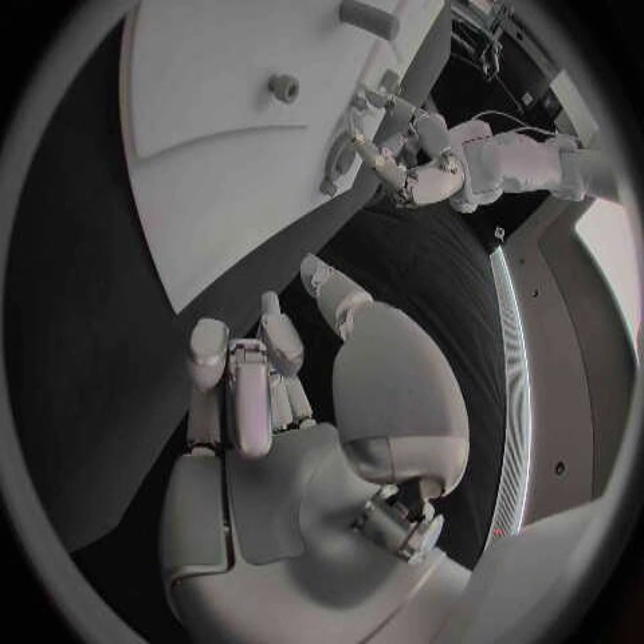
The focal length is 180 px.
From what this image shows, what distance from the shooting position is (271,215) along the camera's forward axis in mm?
158

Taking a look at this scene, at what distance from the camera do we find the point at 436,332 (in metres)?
1.37

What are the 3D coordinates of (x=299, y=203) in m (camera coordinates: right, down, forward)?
(-0.018, -0.105, 0.183)

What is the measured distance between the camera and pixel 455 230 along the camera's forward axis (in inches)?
62.20

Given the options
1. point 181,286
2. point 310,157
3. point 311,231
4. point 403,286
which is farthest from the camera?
point 403,286

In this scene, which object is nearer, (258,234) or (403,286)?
(258,234)

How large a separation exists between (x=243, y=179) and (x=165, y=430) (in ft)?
0.83

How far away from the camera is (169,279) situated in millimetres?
100

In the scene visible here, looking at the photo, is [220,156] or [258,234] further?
[258,234]

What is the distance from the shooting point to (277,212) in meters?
0.16

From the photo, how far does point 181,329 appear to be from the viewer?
0.14 meters

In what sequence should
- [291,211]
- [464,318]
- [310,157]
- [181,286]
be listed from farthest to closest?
[464,318]
[291,211]
[310,157]
[181,286]

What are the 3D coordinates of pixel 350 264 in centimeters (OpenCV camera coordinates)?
(22.4, -29.9, 115.2)

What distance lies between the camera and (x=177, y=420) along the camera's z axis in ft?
0.63

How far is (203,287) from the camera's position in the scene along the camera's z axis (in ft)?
0.45

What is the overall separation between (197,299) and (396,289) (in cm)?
128.8

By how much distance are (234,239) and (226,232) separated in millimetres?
13

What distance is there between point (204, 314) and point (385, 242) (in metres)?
1.30

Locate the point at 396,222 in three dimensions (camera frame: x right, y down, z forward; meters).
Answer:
(0.625, -0.627, 1.255)

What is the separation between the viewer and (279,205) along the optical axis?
158 millimetres

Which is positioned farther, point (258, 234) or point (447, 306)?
point (447, 306)

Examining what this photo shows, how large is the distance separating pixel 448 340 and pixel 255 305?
1769mm

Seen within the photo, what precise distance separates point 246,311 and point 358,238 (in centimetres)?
110.3
